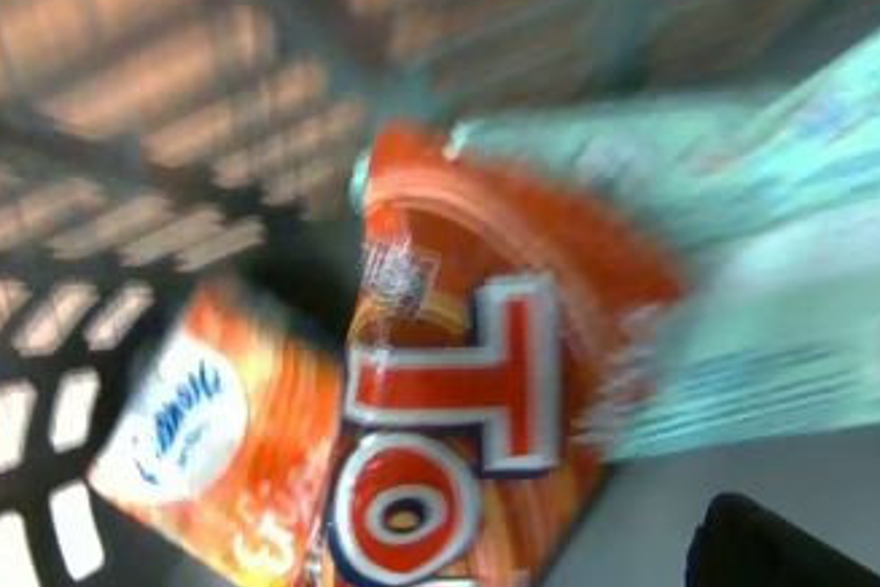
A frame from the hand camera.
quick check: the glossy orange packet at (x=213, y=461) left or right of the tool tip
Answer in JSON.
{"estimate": "left"}

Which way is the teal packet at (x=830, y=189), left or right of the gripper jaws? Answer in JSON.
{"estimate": "right"}

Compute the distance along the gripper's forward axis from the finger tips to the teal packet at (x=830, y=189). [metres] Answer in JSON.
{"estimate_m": 0.066}

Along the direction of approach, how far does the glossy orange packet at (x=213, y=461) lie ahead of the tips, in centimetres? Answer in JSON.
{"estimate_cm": 7.4}

